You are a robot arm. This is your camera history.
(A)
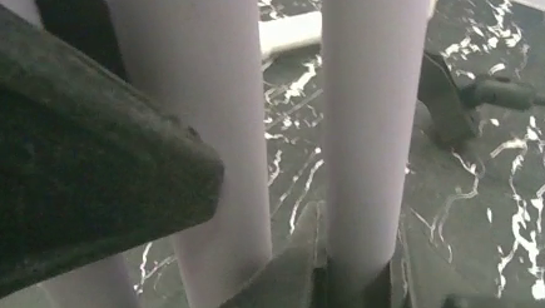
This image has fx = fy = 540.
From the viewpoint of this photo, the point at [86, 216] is 69 mm away.
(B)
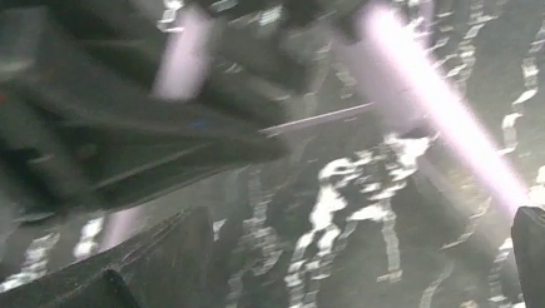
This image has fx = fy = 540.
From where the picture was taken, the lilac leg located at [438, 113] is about 155 mm away.
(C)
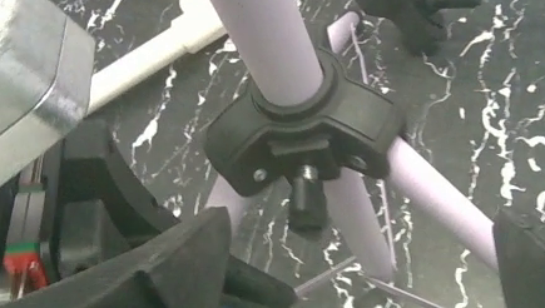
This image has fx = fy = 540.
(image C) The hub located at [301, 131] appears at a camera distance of 158 mm.
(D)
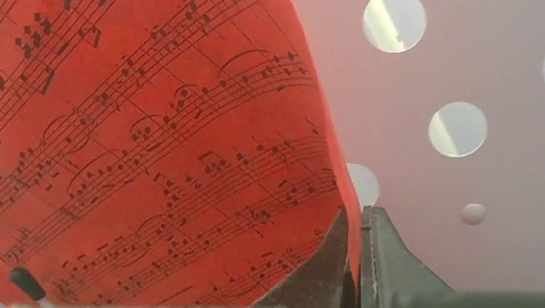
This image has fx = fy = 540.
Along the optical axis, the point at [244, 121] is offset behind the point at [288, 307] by 71 mm.
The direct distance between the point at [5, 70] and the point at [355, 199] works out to 103 mm.
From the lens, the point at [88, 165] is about 175 mm away.
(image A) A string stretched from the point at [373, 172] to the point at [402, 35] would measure 24 mm.
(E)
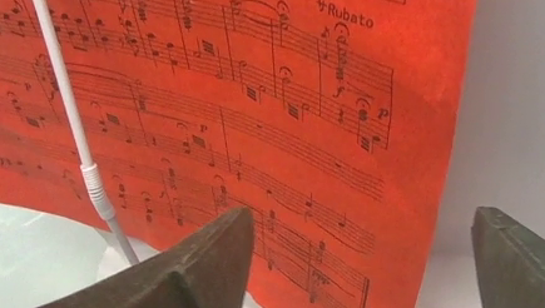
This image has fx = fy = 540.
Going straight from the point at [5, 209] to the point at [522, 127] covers 769 mm.
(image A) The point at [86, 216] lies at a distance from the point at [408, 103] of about 46 mm.
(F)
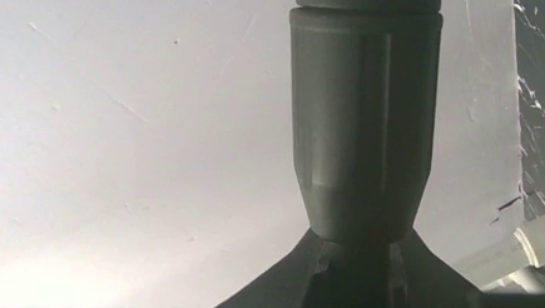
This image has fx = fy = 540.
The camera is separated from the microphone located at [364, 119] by 106 mm.
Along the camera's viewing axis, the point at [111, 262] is 451 mm out.
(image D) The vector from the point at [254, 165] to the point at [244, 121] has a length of 15 mm.
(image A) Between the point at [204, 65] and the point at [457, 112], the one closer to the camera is the point at [204, 65].
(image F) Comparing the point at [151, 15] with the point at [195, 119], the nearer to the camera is the point at [151, 15].
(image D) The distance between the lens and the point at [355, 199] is 142 mm.
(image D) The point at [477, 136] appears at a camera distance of 180 mm.
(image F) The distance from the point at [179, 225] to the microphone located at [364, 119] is 347 mm.
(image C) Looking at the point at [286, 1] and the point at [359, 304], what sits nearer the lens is the point at [286, 1].
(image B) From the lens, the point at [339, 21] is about 141 mm away.
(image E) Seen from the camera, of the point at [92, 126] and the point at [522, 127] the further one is the point at [92, 126].
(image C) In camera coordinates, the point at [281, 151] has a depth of 161 mm.
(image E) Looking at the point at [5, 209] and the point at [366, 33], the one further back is the point at [5, 209].
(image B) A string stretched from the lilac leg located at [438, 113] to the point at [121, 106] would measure 103 mm.
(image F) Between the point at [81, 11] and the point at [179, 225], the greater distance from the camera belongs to the point at [179, 225].
